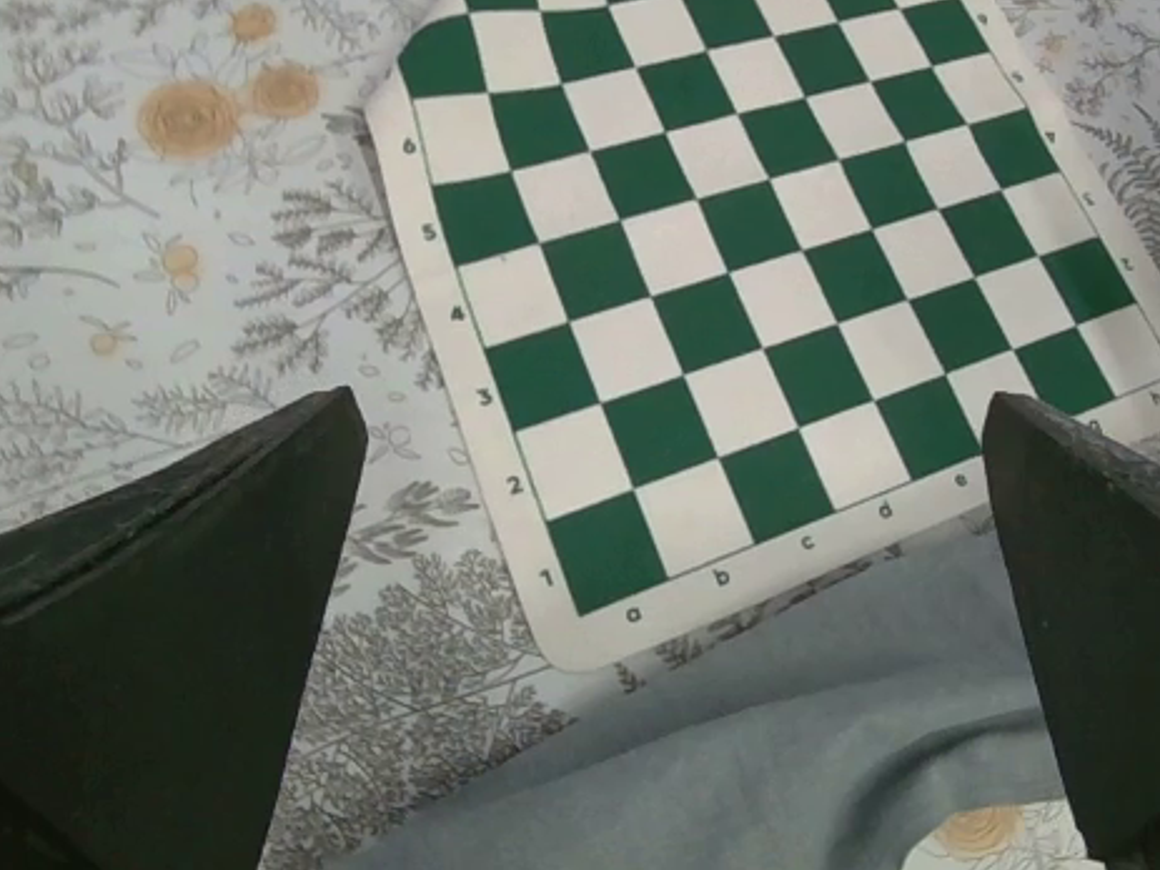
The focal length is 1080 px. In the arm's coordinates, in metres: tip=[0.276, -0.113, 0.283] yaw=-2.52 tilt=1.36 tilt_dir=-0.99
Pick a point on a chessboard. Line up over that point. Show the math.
Chessboard: at (757, 219)
Going straight down, the gripper lands at: (524, 676)
Gap right in the image ≈ 0.090 m
Gap up in the image ≈ 0.196 m
Image right, in the arm's axes = (cos(yaw), sin(yaw)) = (cos(-2.52), sin(-2.52)) = (-0.813, -0.582)
Image up, in the arm's axes = (-sin(yaw), cos(yaw)) = (0.582, -0.813)
Move = gap right × image right + gap up × image up = 0.090 × (-0.813, -0.582) + 0.196 × (0.582, -0.813) = (0.041, -0.212) m
Goal = tip + move = (0.276, -0.113) + (0.041, -0.212) = (0.317, -0.325) m
Length of the move = √(0.041² + (-0.212)²) = 0.216 m
Already lined up (within 0.02 m)? 0.216 ≥ 0.02, so no
